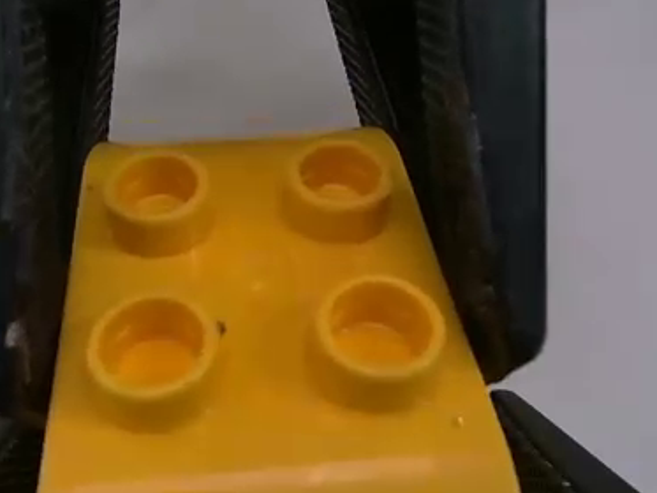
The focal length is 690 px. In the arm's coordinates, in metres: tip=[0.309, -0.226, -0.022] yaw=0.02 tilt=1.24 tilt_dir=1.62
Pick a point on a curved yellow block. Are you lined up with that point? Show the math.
Curved yellow block: at (245, 287)
Spot straight below the gripper: (263, 435)
Gap right in the image ≈ 0.003 m
Gap up in the image ≈ -0.008 m (measured in the arm's xy plane; from this camera angle, the point appears above the landing spot)
Image right, in the arm's axes = (cos(yaw), sin(yaw)) = (cos(0.02), sin(0.02)) = (1.000, 0.020)
Image up, in the arm's axes = (-sin(yaw), cos(yaw)) = (-0.020, 1.000)
Move = gap right * image right + gap up * image up = 0.003 * (1.000, 0.020) + (-0.008) * (-0.020, 1.000) = (0.003, -0.008) m
New position = tip + move = (0.309, -0.226) + (0.003, -0.008) = (0.312, -0.234) m
Length of the move = sqrt(0.003^2 + (-0.008)^2) = 0.009 m
Lined up (within 0.02 m)? 0.009 < 0.02, so yes
